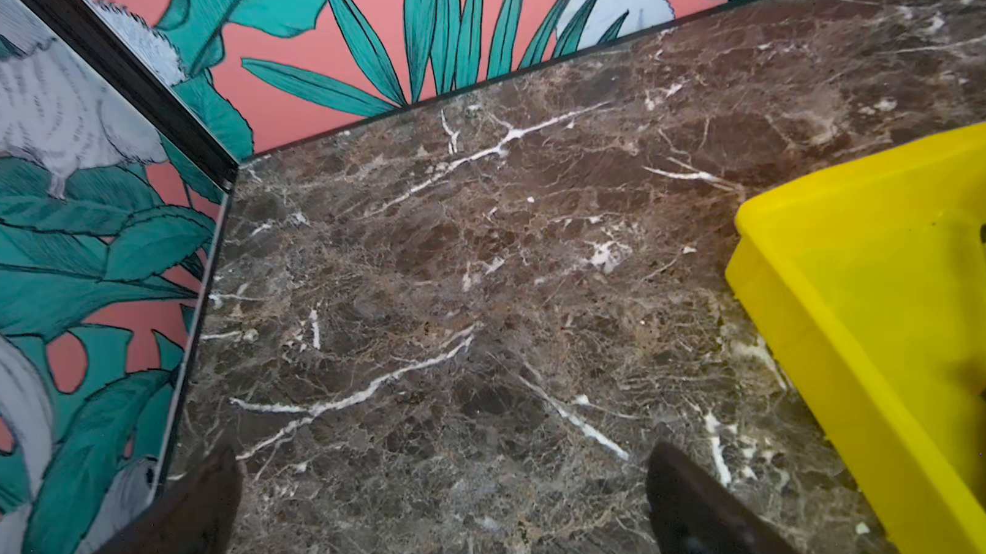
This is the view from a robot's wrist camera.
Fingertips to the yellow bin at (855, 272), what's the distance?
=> 33.8 centimetres.
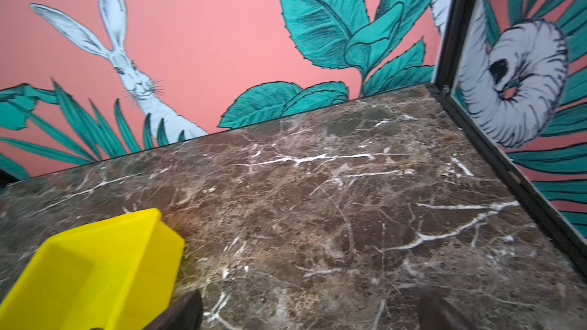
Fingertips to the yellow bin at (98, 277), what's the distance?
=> 39.8 centimetres.
